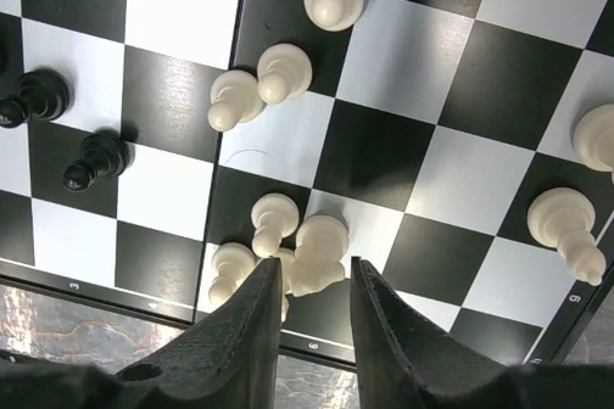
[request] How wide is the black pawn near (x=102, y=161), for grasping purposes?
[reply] To grasp the black pawn near (x=102, y=161), the gripper must open about 1.4 cm.
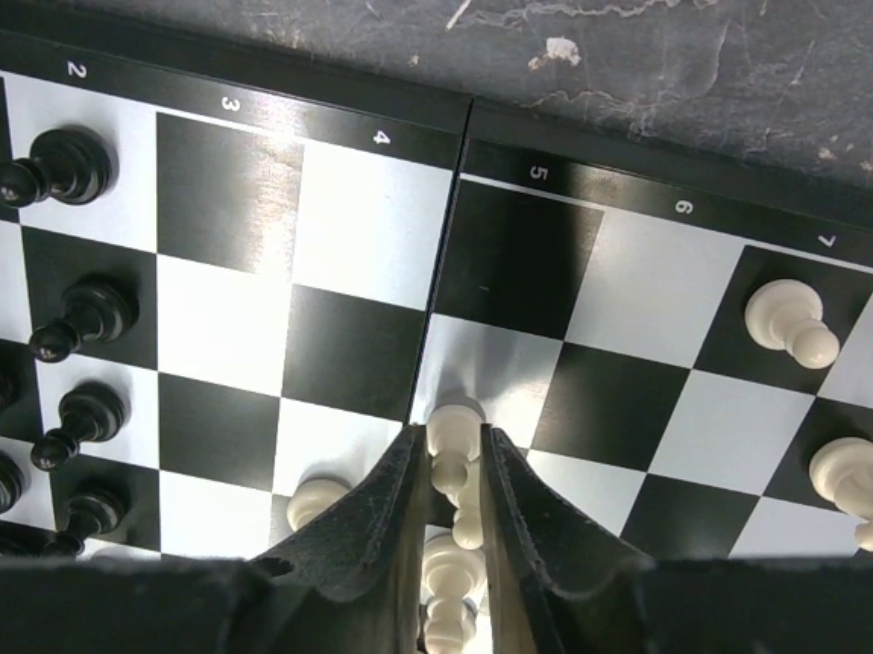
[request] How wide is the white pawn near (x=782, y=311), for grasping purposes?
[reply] To grasp the white pawn near (x=782, y=311), the gripper must open about 2.1 cm.
